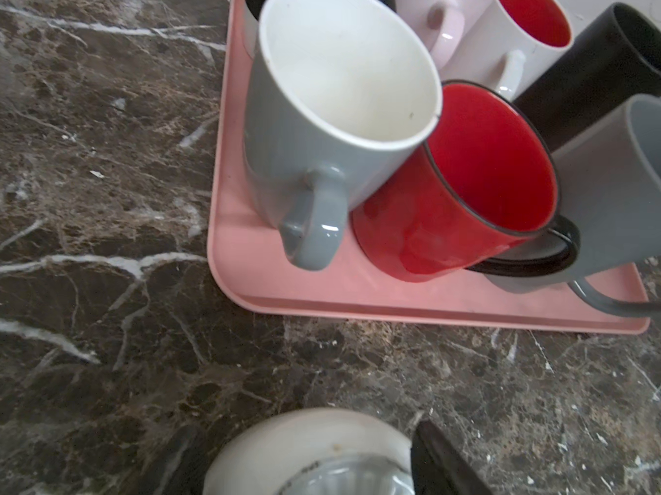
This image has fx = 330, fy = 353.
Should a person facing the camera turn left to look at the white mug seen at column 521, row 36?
Yes
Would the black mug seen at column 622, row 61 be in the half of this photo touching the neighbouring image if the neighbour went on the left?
No
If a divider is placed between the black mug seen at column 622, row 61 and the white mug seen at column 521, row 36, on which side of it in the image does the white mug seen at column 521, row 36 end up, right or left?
Left
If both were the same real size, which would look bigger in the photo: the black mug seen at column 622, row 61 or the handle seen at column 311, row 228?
The handle
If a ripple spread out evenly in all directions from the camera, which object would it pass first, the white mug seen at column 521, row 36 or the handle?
The handle
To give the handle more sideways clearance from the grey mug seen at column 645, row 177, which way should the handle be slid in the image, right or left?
Left
